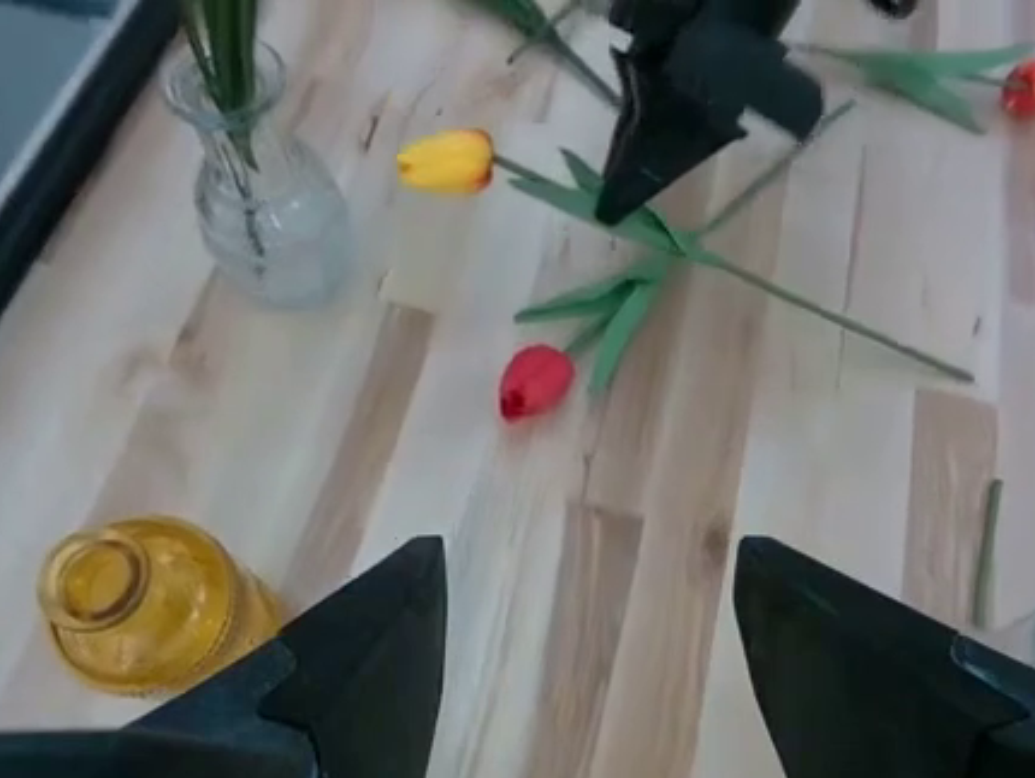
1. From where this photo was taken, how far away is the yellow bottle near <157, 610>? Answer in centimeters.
The depth is 25.9cm.
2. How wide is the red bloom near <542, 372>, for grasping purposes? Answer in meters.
Around 0.031m across.
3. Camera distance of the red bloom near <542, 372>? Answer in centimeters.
38.8cm from the camera.
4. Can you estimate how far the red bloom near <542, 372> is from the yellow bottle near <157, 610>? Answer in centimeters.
I get 20.5cm.
